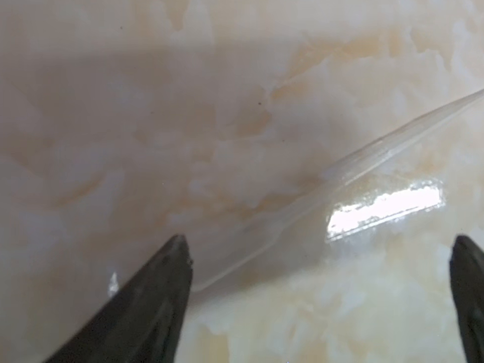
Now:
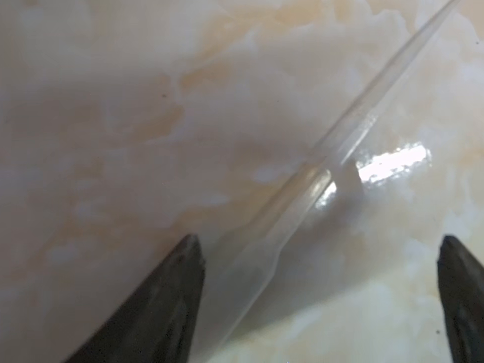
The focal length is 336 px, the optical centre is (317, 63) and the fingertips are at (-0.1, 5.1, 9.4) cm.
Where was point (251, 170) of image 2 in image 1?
[318, 169]
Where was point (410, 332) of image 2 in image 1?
[436, 330]
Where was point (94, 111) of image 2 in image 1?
[209, 111]
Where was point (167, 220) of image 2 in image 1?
[253, 202]
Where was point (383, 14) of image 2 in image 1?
[426, 52]
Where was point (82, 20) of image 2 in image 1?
[208, 40]
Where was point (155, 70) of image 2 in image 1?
[254, 83]
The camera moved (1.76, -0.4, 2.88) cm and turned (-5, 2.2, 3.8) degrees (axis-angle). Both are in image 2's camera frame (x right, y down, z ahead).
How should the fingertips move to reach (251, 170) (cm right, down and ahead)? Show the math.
Same point in image 1: (318, 169)
Lens distortion: small
Without the rotation = (318, 169) rotated by (5, -2.2, -3.8) degrees = (311, 138)
Disparity in x = 311 - 251 = 60 px
Pixels from centre = 311 - 317 = -6 px
Depth = (focal length · move right - pixels from centre · move ahead) / disparity = (336 · 1.76 - (-6) · 2.88) / 60 = (591.36 - (-17.28)) / 60 = 608.64 / 60 = 10.1 cm
Right of the camera ≈ -2.0 cm
Down from the camera ≈ 3.0 cm
From the fingertips = (right, down, depth) - fingertips = (-2.0, 3.0, 10.1) - (-0.1, 5.1, 9.4) = (-1.9, -2.1, 0.7) cm
Would the fingertips close on that exact spot? no
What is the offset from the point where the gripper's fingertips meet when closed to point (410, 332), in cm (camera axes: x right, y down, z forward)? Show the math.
Same point in image 1: (436, 330)
Lens distortion: small
Without the rotation = (436, 330) rotated by (5, -2.2, -3.8) degrees = (430, 275)
Disparity in y = 275 - 332 = -57 px
Pixels from centre = 275 - 63 = 212 px
Depth = (focal length · move down - pixels from centre · move ahead) / disparity = (336 · (-0.4) - 212 · 2.88) / (-57) = (-134.4 - 610.56) / (-57) = -744.96 / (-57) = 13.1 cm
Right of the camera ≈ 3.7 cm
Down from the camera ≈ 9.9 cm
From the fingertips = (right, down, depth) - fingertips = (3.7, 9.9, 13.1) - (-0.1, 5.1, 9.4) = (3.8, 4.8, 3.7) cm
Would the fingertips close on that exact spot? no
